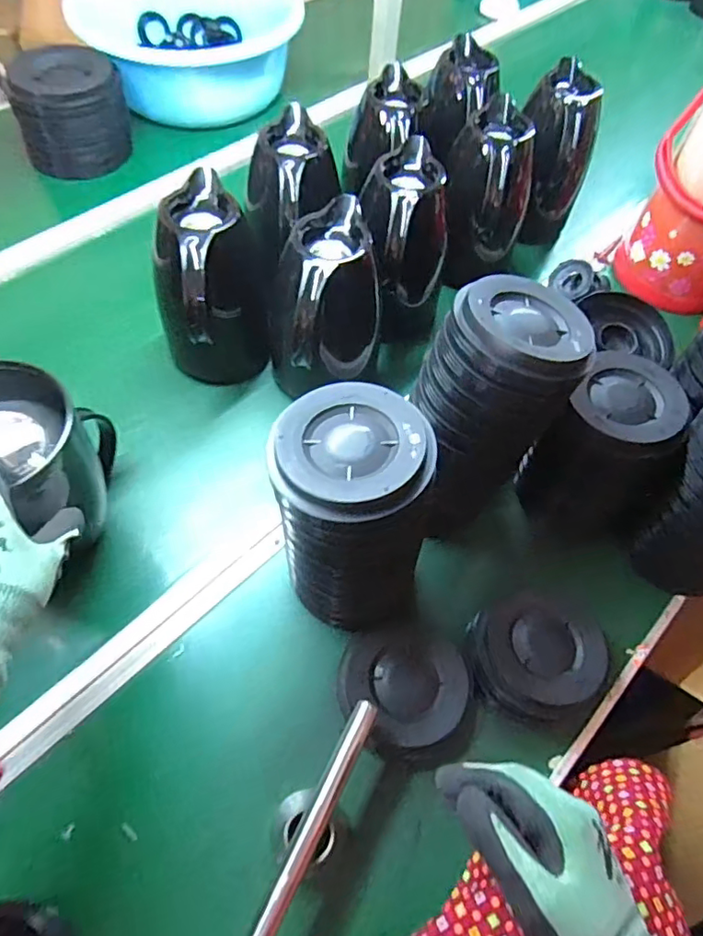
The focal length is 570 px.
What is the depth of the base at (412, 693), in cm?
52.3
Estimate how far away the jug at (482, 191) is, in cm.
74.8
